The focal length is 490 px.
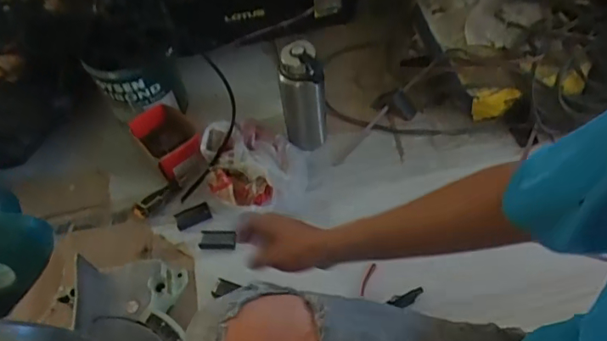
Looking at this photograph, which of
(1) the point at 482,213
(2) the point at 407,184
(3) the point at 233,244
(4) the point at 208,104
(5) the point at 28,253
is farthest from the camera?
(4) the point at 208,104

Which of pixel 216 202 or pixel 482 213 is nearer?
pixel 482 213

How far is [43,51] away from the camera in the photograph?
1.09 m

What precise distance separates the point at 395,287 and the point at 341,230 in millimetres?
347

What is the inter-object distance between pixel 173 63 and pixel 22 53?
0.34 meters

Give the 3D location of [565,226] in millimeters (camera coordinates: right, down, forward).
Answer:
(218, 47, 407)

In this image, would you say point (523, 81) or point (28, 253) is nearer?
point (28, 253)

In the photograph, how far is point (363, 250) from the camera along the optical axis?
561 millimetres

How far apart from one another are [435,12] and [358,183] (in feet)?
2.00

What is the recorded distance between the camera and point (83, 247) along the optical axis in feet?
3.19

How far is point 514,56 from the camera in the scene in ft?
3.61

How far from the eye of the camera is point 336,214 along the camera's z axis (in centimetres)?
105.5

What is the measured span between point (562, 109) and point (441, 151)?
289 mm

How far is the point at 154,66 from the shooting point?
1.17 metres

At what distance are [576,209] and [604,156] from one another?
0.07 m

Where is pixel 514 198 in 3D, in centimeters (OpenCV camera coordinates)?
(19.2, 2.5, 44.8)

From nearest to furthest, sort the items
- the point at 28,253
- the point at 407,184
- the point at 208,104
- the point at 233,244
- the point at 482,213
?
1. the point at 28,253
2. the point at 482,213
3. the point at 233,244
4. the point at 407,184
5. the point at 208,104

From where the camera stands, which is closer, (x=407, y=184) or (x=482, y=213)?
(x=482, y=213)

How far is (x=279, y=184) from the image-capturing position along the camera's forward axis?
0.96 m

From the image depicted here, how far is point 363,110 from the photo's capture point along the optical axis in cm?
111.4

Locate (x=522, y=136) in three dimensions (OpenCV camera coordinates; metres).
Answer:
(0.491, -0.077, 1.100)

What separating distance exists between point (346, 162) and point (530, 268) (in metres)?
0.39

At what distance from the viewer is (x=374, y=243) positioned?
555 mm
